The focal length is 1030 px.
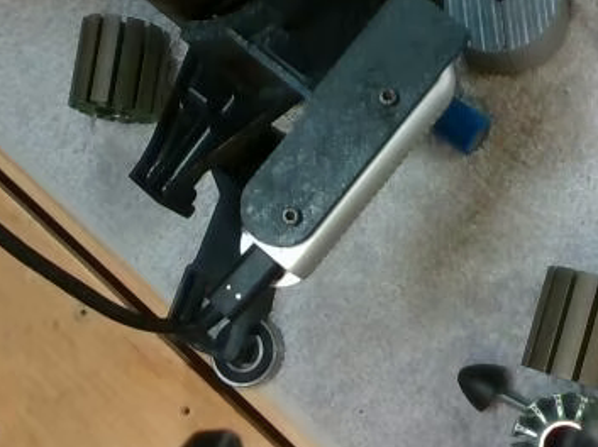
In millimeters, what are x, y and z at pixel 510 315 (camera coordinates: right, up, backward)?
(87, -38, -420)

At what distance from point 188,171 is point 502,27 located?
5.85 inches

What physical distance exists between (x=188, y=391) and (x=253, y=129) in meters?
0.165

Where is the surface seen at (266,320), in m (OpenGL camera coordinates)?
(-0.014, -0.043, -0.453)

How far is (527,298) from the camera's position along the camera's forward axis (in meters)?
0.419

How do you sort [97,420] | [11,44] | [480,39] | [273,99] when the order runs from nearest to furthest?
[273,99]
[480,39]
[97,420]
[11,44]

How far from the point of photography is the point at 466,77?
1.457 feet

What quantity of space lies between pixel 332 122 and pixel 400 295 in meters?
0.162

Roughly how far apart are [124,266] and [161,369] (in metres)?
0.053

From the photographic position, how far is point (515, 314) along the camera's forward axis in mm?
419

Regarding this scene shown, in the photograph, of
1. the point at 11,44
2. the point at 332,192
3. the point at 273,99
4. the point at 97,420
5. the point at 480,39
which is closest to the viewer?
the point at 332,192

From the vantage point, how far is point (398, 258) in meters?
0.440

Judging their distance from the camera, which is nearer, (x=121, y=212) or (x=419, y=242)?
(x=419, y=242)

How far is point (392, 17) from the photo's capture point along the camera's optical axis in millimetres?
287

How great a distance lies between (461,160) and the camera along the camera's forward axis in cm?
43.8

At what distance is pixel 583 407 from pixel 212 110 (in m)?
0.168

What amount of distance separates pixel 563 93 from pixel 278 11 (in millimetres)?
173

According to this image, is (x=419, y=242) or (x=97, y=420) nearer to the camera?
(x=419, y=242)

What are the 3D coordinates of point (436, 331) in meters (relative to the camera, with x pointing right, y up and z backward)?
(0.057, -0.045, -0.429)

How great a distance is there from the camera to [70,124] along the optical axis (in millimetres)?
507

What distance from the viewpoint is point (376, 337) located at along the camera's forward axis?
0.437 meters

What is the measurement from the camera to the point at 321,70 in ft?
0.977

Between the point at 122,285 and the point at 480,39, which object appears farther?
the point at 122,285
